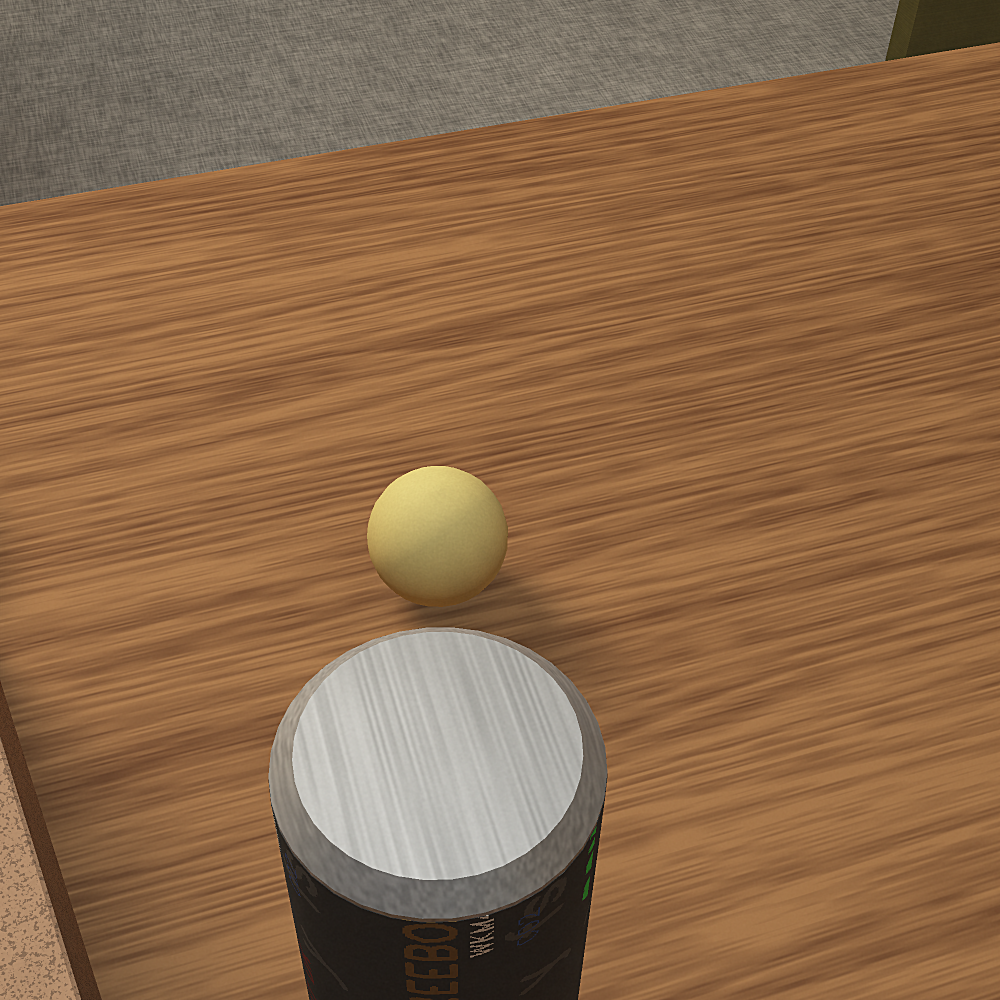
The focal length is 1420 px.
The depth of pixel (80,777) is 369 mm.
The depth at pixel (295,984) is 332 mm.
As for pixel (403,830) and the ball at (437,536), the farther away is the ball at (437,536).
distance from pixel (670,488) to the ball at (437,536) is roughly 94 mm
From the look of it, pixel (275,855) is 354 mm from the camera.
